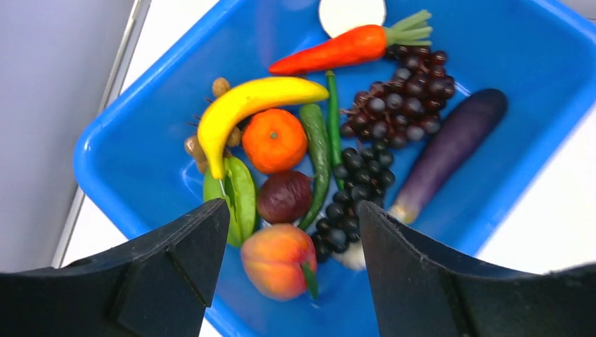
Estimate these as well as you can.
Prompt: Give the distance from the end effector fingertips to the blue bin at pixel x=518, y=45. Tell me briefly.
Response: roughly 300 mm

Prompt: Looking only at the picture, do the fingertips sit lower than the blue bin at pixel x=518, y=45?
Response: yes

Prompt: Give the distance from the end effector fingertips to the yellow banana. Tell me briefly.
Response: roughly 198 mm

